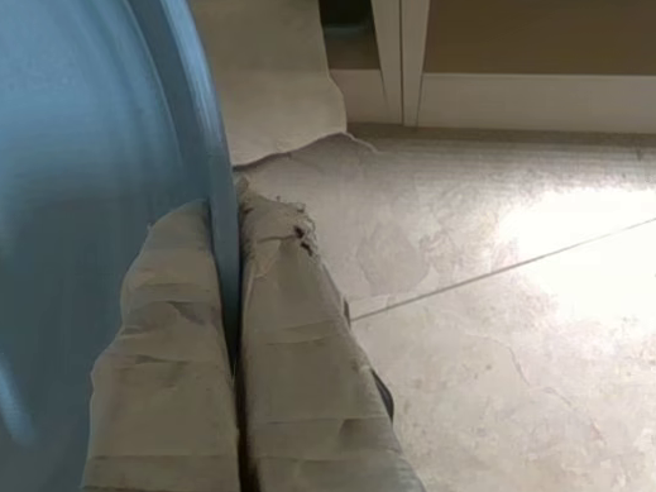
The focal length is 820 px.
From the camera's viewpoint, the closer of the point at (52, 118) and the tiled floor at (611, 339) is the point at (52, 118).
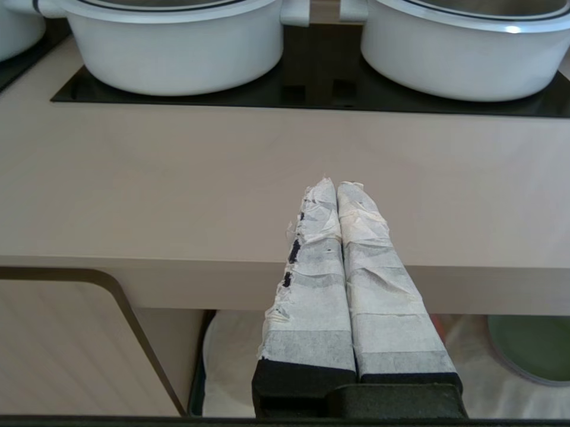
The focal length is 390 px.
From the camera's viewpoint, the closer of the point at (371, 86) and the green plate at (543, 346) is the point at (371, 86).
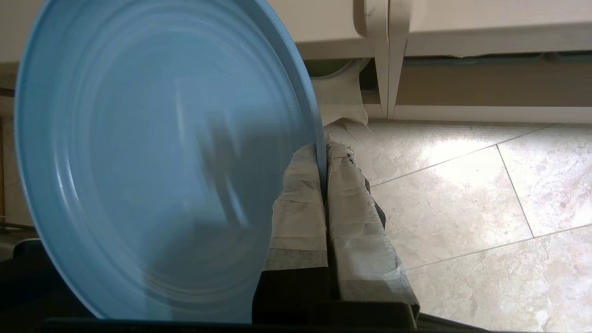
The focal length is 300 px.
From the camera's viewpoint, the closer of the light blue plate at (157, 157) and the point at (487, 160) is the light blue plate at (157, 157).
